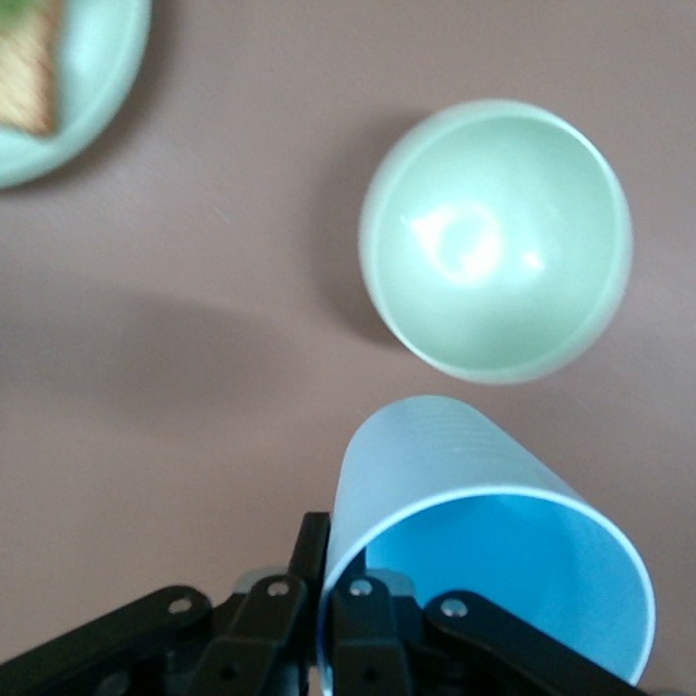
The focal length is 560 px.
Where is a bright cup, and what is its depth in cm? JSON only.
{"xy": [413, 456], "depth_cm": 14.9}
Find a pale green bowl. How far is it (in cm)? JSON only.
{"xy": [498, 224], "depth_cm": 32.1}
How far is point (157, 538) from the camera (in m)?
0.348
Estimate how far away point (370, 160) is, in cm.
31.7
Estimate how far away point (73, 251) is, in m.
0.308
